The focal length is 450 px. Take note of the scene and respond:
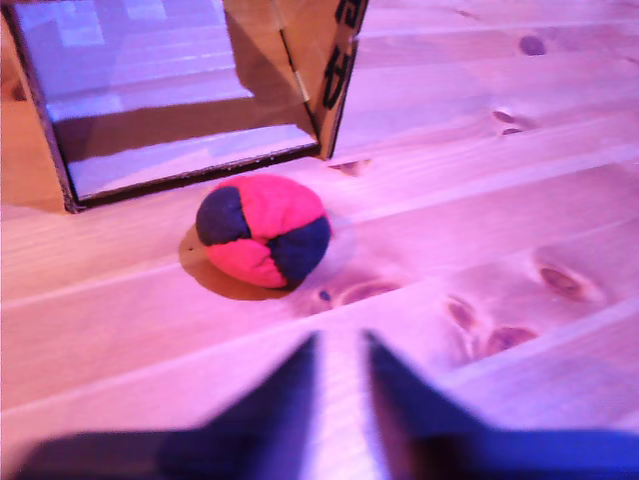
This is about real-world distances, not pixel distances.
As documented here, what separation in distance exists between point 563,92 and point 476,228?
202 millimetres

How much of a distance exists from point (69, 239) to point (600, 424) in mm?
255

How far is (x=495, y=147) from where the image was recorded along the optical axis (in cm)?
31.6

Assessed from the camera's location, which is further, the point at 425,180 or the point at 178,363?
the point at 425,180

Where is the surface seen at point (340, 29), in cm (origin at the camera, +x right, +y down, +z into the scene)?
(0.9, -10.7, 22.6)

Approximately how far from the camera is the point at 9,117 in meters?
0.258

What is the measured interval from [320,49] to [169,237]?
0.129 metres

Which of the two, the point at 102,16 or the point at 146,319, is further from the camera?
the point at 102,16

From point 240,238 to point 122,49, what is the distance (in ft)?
0.413

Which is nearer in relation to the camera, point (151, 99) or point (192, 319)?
point (192, 319)

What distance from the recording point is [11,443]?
158 mm

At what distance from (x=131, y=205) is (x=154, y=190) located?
1.4 cm

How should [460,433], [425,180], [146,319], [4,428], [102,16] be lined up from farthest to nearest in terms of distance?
[425,180]
[102,16]
[146,319]
[4,428]
[460,433]

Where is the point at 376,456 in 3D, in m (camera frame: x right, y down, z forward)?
(0.021, 0.083, 0.176)

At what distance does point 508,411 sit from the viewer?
196 millimetres

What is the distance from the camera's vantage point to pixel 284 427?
0.078m

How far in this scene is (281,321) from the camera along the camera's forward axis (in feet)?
0.672

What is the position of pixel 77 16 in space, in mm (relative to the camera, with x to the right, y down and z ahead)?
(-121, -112, 223)

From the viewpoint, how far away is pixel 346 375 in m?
0.194

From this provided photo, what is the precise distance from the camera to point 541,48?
1.401 ft

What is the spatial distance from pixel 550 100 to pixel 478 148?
0.359 feet

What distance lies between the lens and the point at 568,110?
0.364 metres

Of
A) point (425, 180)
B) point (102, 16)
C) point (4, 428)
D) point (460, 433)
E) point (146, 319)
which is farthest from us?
point (425, 180)
